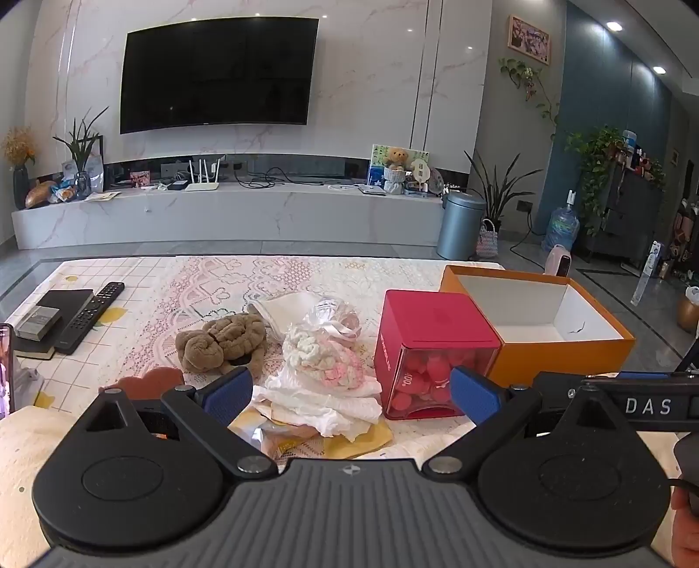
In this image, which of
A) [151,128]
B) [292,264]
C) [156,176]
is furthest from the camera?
[156,176]

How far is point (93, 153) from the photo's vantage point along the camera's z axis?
4.955 ft

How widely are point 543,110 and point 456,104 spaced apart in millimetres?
792

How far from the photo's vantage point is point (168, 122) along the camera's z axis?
1.518m

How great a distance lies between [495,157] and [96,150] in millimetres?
2802

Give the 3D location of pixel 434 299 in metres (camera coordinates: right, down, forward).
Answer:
(0.107, 0.009, 0.406)

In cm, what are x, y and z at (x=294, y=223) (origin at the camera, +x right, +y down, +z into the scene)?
(-32.5, -40.0, 184.0)

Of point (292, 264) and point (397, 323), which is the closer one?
point (397, 323)

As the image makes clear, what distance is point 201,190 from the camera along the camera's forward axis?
1.640 meters

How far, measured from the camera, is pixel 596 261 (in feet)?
7.779

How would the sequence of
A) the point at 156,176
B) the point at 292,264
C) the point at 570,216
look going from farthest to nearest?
the point at 570,216
the point at 156,176
the point at 292,264

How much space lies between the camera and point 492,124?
1.952m

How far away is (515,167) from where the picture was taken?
213.2 centimetres

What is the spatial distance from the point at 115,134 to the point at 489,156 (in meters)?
2.594

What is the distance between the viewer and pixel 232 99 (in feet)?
5.040

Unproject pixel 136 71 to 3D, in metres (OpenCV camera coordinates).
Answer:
(-1.279, -1.317, 1.284)

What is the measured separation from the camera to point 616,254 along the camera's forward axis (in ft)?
7.726

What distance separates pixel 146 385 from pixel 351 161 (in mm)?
1911

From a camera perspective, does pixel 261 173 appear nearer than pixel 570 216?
Yes

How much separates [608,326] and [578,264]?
231.3 centimetres

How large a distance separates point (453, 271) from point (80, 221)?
2.190 metres

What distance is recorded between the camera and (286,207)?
1787 mm

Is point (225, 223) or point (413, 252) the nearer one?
point (225, 223)
